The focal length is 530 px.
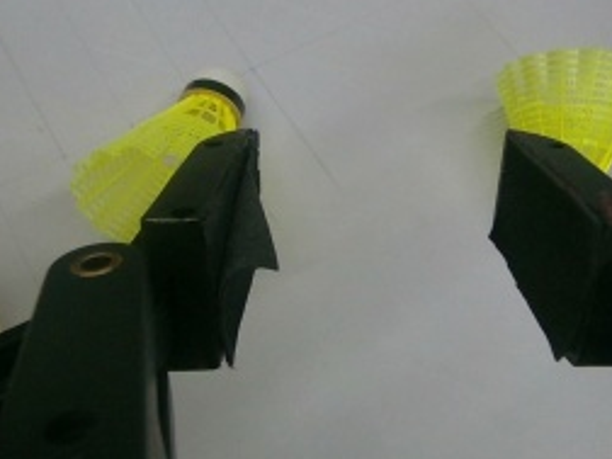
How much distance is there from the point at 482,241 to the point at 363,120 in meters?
0.077

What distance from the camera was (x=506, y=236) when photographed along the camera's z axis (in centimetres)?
10.2

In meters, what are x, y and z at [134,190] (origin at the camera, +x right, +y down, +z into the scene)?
(-0.061, -0.014, 0.197)

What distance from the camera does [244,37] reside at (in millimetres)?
255

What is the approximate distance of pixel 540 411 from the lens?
0.200 m

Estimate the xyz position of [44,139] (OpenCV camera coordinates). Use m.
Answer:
(-0.110, -0.038, 0.233)

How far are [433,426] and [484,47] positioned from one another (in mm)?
184

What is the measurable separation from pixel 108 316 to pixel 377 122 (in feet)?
0.634

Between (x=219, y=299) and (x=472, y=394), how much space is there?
0.495ft

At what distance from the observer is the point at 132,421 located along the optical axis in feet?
0.178

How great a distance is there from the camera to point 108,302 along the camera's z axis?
0.070 meters

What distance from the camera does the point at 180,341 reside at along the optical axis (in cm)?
8.5

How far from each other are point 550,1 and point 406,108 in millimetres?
113

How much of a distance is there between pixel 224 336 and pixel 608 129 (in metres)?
0.179

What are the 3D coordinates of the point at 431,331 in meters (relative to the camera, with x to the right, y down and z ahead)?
(0.051, 0.041, 0.210)

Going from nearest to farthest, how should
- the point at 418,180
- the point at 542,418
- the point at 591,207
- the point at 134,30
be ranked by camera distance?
the point at 591,207 → the point at 542,418 → the point at 418,180 → the point at 134,30

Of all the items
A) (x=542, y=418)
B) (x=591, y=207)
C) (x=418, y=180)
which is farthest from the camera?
(x=418, y=180)

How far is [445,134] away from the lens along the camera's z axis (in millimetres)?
241

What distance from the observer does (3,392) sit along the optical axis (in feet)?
0.236

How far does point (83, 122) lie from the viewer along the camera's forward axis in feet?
0.774

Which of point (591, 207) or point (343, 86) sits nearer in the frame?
point (591, 207)

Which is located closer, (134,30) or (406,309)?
(406,309)

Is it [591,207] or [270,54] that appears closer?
[591,207]
